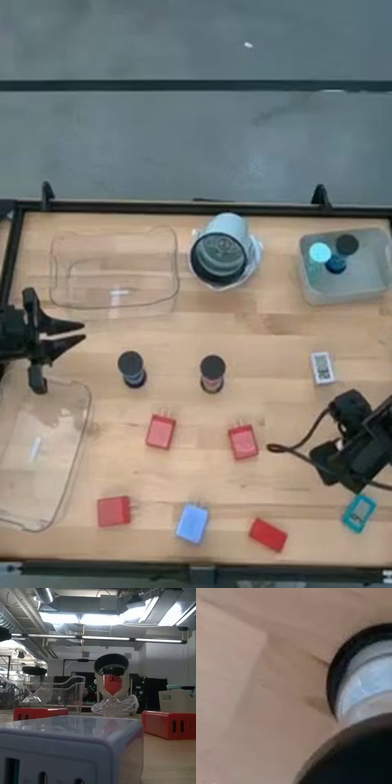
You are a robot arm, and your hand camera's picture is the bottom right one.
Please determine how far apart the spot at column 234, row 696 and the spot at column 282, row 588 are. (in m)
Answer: 0.045
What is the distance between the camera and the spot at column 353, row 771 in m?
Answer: 0.065
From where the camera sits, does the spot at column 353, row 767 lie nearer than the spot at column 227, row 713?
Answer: yes
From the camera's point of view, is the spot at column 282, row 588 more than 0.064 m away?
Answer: yes
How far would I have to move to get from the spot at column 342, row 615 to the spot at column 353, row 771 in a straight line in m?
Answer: 0.100
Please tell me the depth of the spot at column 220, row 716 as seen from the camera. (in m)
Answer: 0.176
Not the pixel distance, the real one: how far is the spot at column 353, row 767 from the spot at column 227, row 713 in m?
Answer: 0.116
